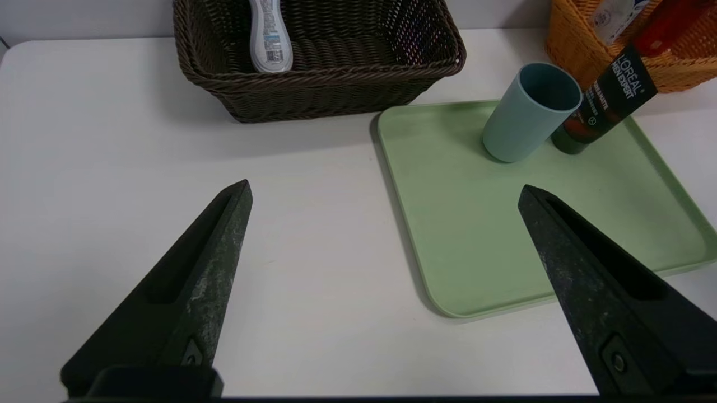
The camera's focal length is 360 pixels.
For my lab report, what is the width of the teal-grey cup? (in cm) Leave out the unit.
6.6
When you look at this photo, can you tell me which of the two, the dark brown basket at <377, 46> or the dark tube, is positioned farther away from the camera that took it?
dark brown basket
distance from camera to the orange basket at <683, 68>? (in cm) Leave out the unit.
47.0
